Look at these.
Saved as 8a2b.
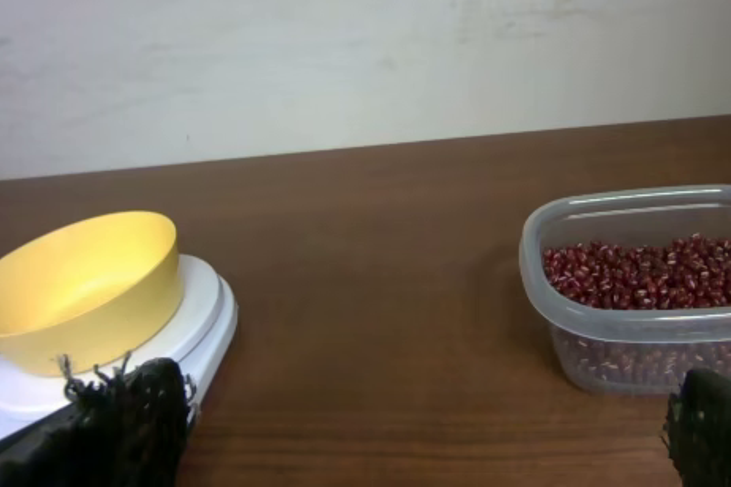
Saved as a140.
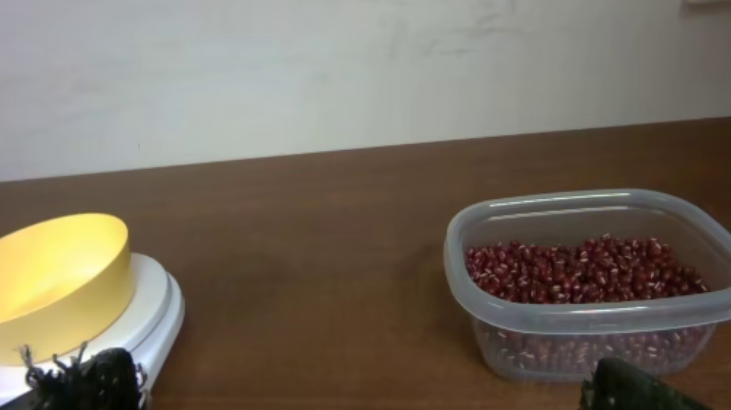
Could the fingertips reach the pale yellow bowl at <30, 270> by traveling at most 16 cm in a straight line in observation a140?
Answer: No
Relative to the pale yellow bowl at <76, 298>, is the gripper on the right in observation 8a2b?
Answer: Yes
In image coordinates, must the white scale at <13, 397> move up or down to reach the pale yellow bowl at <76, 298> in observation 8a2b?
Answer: up
